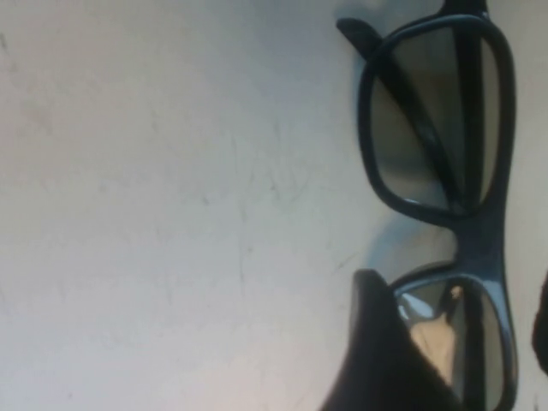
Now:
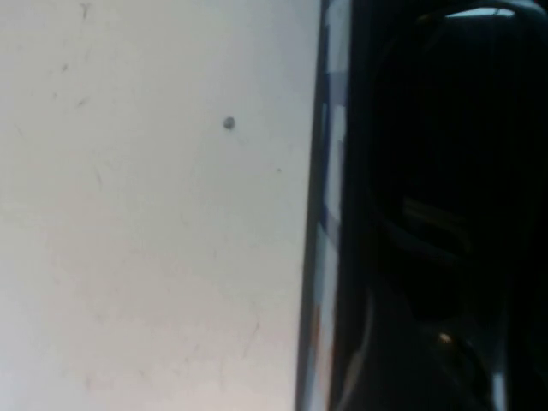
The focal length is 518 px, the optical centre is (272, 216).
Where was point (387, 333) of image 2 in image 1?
on the gripper
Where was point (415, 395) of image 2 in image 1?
on the gripper
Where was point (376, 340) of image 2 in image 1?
on the gripper
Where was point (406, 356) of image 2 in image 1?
on the gripper
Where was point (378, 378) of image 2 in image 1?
on the gripper
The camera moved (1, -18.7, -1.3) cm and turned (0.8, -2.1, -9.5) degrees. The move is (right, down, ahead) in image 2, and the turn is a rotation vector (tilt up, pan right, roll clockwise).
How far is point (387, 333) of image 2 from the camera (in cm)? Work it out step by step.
Match in image 1: it moves with the camera, so can't triangulate
Estimated depth ≈ 8.8 cm
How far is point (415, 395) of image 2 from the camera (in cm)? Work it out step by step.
Match in image 1: it moves with the camera, so can't triangulate
Estimated depth ≈ 6.9 cm
